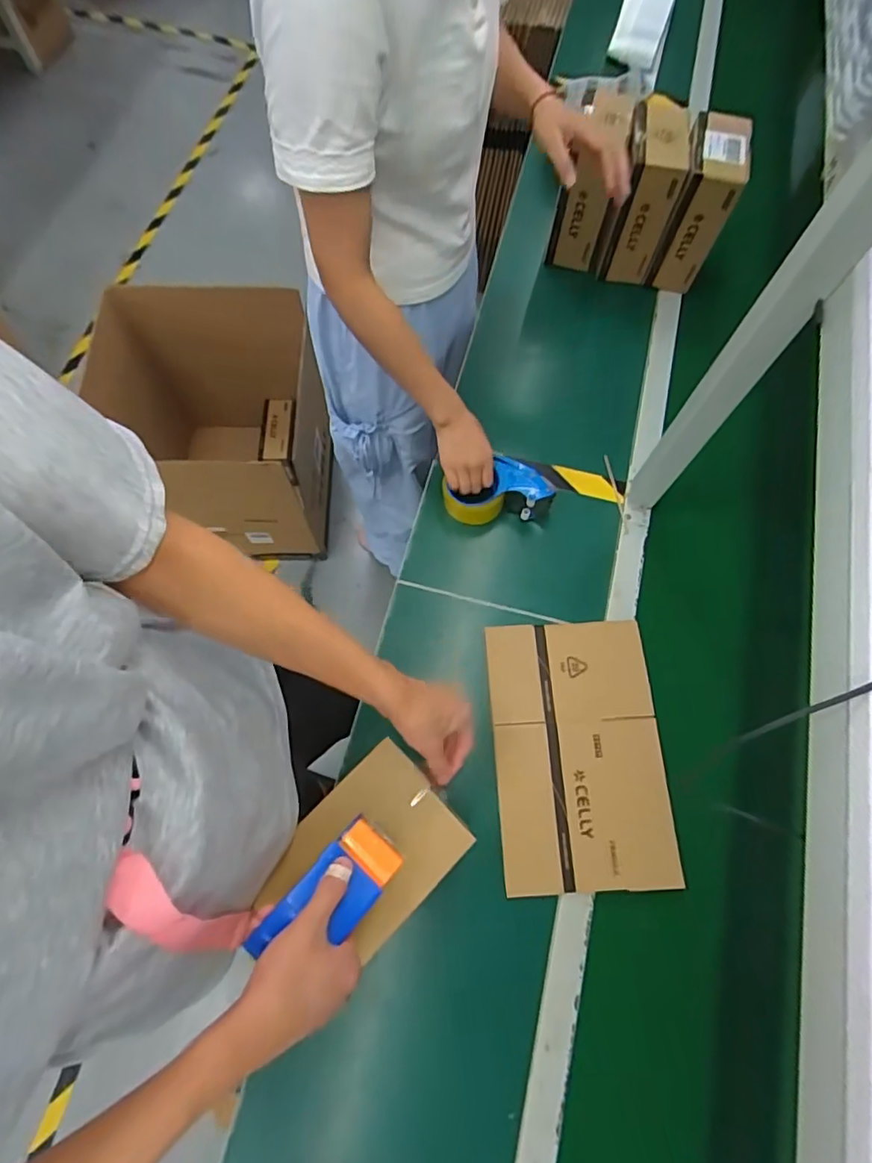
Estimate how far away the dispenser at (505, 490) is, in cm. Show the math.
Edges: (443, 499), (555, 488)
True size ~ 17.0 cm
Apparent size = sqrt((555 - 443)**2 + (499 - 488)**2) = 113 px
Focal length ~ 560 px
Distance from the camera = focal length * true size / apparent size = 560 * 17.0 / 113 = 84.2 cm
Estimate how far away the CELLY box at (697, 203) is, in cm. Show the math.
Edges: (733, 115), (678, 294)
True size ~ 31.5 cm
Apparent size = sqrt((733 - 678)**2 + (294 - 115)**2) = 187 px
Distance from the camera = focal length * true size / apparent size = 560 * 31.5 / 187 = 94.3 cm
